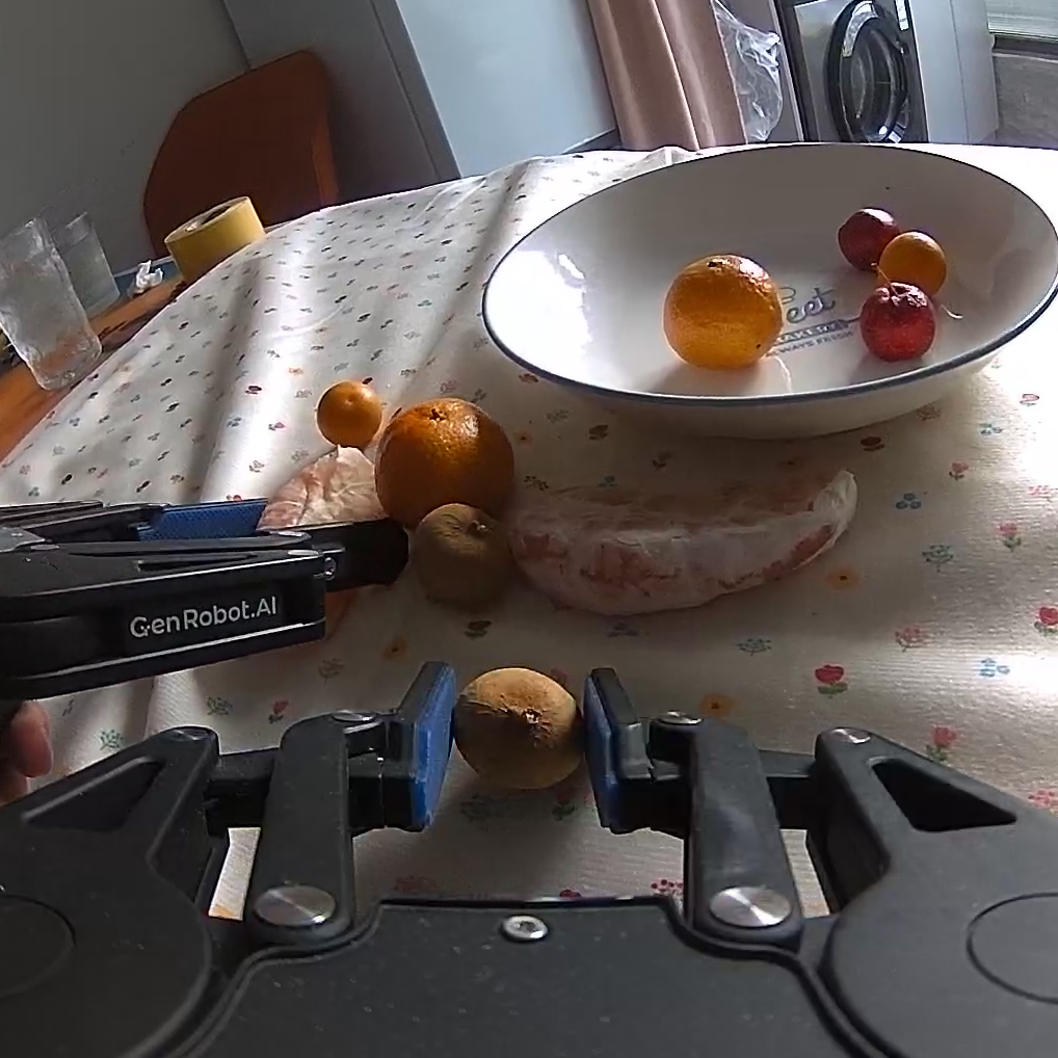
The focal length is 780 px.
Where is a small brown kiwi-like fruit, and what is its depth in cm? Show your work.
Position in the image: (514, 718)
Edge pixels: (518, 668), (518, 789)
Size in pixels = 789 - 668 = 121 px
Physical size ≈ 2.0 cm
Distance = focal length × physical size / size in pixels = 780 × 2.0 / 121 = 12.9 cm
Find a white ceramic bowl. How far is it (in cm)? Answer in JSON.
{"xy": [573, 306], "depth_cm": 28.4}
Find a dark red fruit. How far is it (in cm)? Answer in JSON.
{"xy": [896, 319], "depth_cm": 21.4}
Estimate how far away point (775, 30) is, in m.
1.290
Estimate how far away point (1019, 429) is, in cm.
19.1
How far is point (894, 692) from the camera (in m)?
0.147
